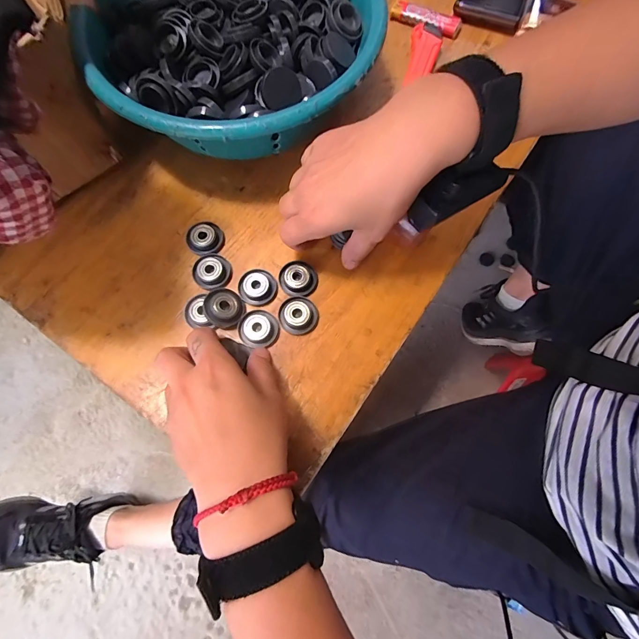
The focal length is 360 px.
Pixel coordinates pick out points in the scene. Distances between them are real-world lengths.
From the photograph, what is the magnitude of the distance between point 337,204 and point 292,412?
161 millimetres

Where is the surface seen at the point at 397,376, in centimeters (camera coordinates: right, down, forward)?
(17.3, 12.5, 79.1)

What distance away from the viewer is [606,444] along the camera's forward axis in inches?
12.62

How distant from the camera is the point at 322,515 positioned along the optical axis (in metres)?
0.488

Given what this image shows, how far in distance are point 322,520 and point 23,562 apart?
0.462 meters

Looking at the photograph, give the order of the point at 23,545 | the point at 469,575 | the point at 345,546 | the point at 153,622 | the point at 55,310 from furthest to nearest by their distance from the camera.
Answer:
the point at 153,622
the point at 23,545
the point at 345,546
the point at 469,575
the point at 55,310

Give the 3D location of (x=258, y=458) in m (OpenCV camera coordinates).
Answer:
(-0.034, 0.077, 0.199)

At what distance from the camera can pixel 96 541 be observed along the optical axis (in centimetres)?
57.0

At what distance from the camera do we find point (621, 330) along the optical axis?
36.5 cm

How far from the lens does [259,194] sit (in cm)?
35.0

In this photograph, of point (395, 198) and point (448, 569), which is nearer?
point (395, 198)

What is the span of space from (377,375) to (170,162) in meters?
0.291

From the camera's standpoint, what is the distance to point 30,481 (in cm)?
71.6

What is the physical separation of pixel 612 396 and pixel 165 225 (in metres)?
0.441

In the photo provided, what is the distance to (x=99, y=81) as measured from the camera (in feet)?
0.926

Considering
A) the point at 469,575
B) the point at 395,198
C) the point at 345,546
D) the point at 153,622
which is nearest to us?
the point at 395,198

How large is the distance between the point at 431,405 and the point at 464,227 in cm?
51.8

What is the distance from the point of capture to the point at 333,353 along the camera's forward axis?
302 millimetres

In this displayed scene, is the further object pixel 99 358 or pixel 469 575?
pixel 469 575

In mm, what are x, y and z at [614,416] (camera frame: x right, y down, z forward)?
(265, 87, 323)

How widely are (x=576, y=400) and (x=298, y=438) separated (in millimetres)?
277

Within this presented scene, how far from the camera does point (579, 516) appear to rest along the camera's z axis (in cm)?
32.4

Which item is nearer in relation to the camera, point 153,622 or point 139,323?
point 139,323
